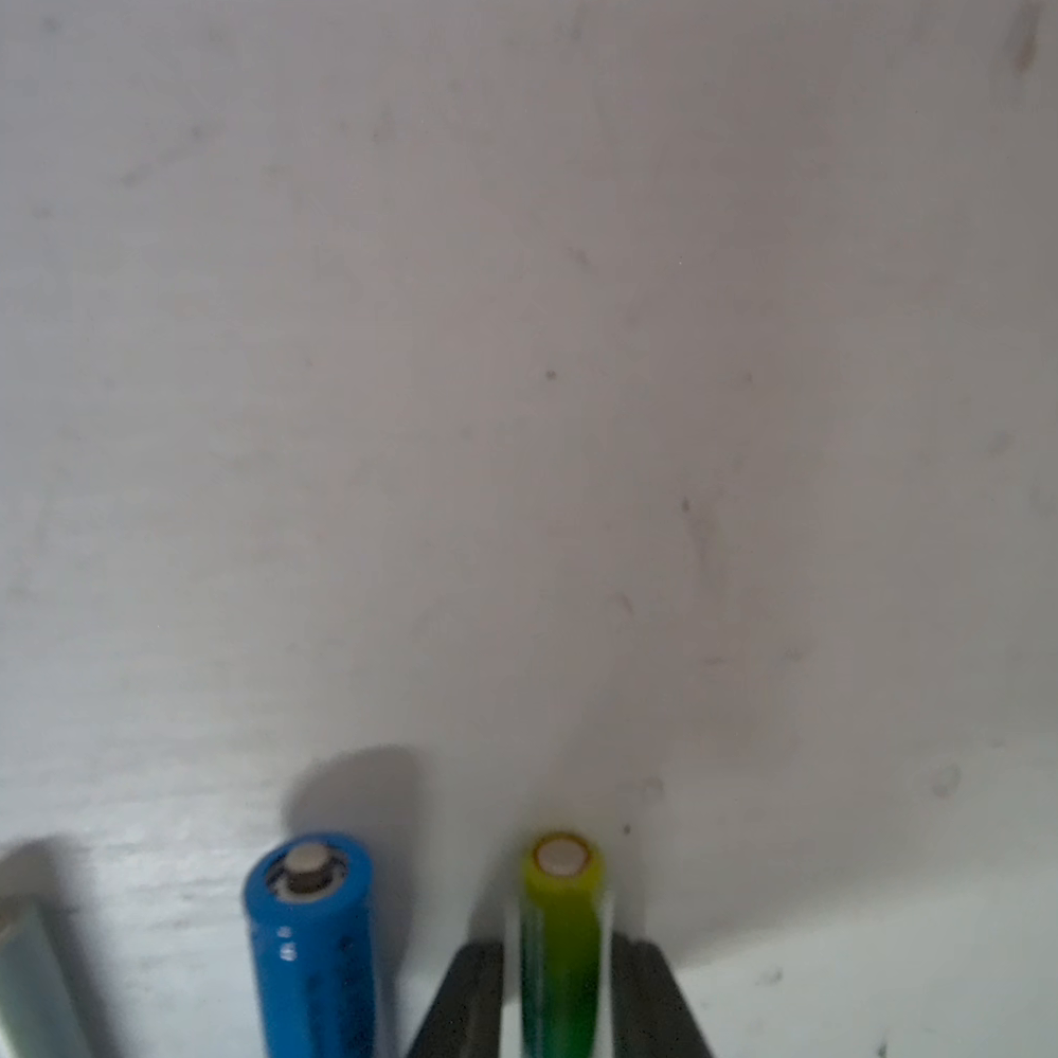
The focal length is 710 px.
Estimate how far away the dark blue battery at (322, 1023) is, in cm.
7.5
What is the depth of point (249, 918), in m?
0.076
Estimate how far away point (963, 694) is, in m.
0.090
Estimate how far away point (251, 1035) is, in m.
0.094
